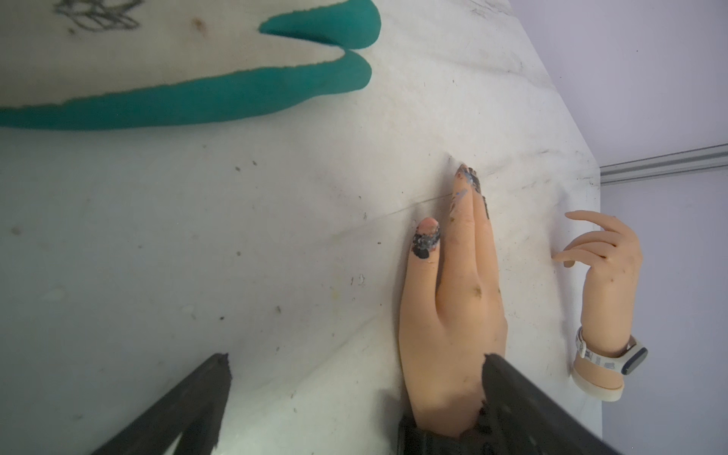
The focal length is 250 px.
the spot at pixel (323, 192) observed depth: 12.9cm
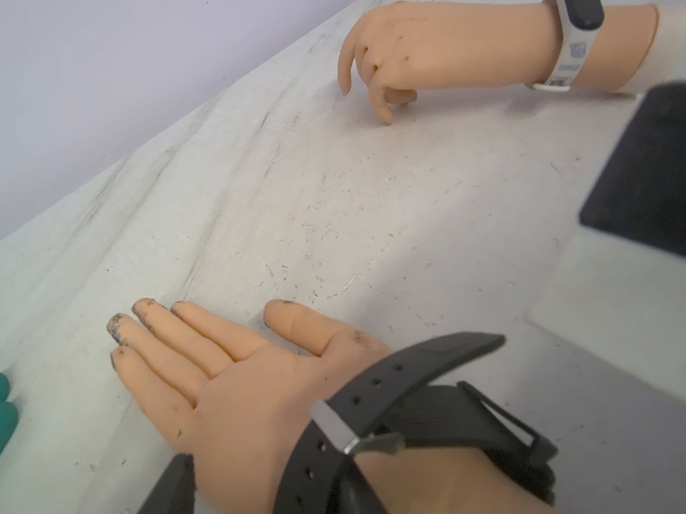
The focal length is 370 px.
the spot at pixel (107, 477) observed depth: 16.1cm
